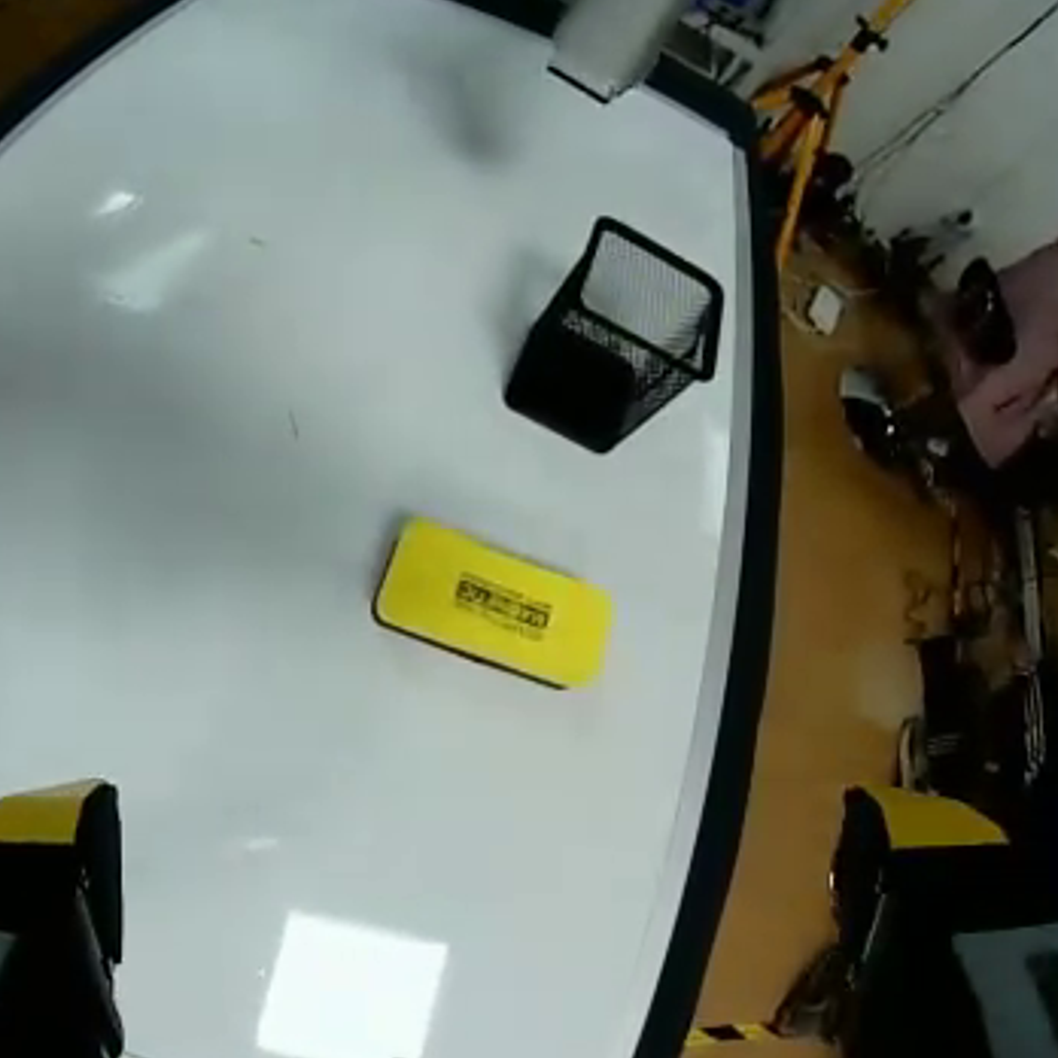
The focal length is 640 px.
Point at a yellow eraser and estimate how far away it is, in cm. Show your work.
Location: (454, 594)
Edges: (388, 566), (604, 647)
Size in the image = sqrt((604 - 388)^2 + (647 - 566)^2) = 231 px
Actual size: about 11.0 cm
Depth = focal length * actual size / size in the image = 640 * 11.0 / 231 = 30.5 cm
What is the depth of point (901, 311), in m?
2.122
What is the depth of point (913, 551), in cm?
164.1
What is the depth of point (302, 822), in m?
0.255
